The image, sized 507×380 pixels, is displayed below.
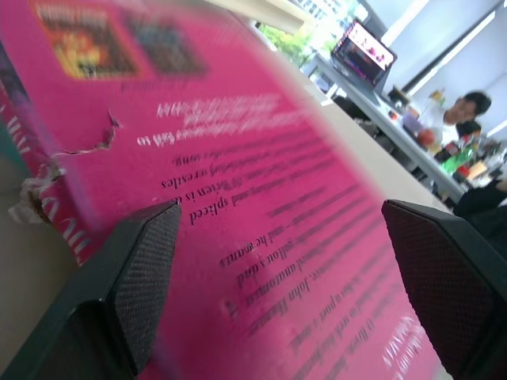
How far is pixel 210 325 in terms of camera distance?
0.318 feet

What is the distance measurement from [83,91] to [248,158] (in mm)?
77

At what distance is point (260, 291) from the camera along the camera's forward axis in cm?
11.5

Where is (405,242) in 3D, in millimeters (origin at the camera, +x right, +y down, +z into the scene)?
(45, 15, 92)

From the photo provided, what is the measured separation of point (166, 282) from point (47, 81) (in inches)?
3.53

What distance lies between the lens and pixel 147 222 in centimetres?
7.7

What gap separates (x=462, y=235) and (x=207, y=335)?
7.5 cm

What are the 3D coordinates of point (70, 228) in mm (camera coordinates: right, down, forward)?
(-57, 12, 94)

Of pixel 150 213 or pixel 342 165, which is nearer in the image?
pixel 150 213

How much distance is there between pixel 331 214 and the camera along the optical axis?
0.172 m

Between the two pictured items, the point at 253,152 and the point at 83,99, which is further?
the point at 253,152

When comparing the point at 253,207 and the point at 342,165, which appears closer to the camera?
the point at 253,207

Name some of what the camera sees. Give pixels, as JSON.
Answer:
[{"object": "person", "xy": [467, 110]}]

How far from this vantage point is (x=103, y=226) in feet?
0.316

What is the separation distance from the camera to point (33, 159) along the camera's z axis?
98 millimetres

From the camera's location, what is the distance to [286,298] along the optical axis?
121mm

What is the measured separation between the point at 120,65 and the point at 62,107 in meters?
0.040

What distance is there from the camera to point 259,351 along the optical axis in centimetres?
10.2
